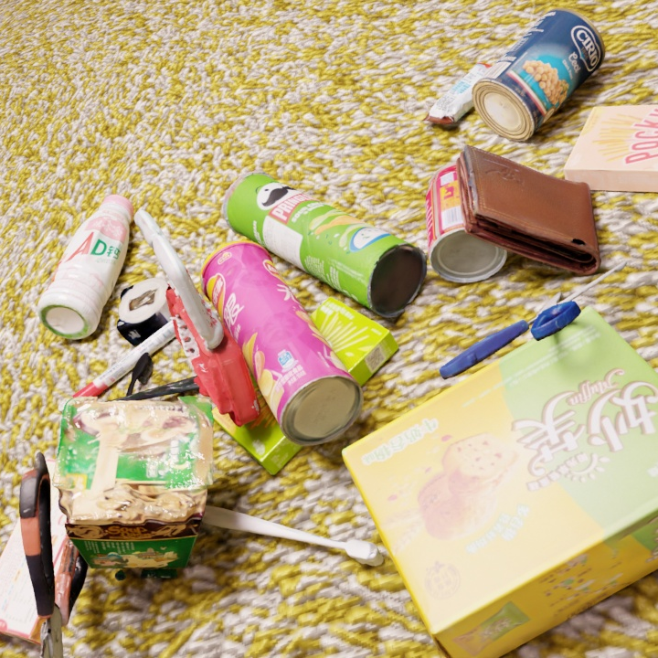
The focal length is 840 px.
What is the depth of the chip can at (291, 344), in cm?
70.9
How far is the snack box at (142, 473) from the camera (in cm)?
66.7
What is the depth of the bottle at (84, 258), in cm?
97.0
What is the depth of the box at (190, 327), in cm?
72.7
